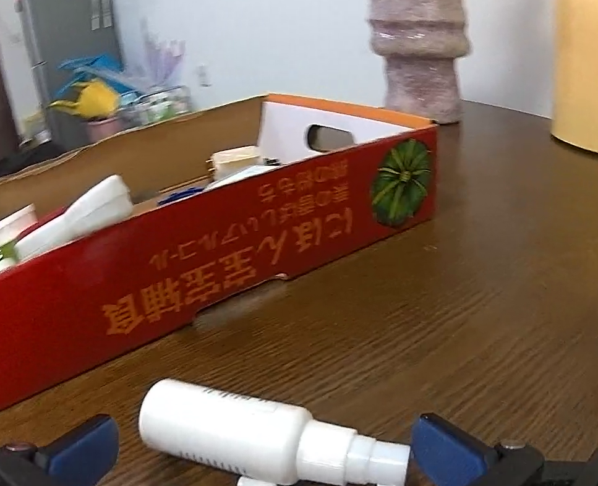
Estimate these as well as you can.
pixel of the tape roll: not in frame
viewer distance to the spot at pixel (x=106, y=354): 21.5 centimetres
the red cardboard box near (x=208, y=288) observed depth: 23.8 centimetres
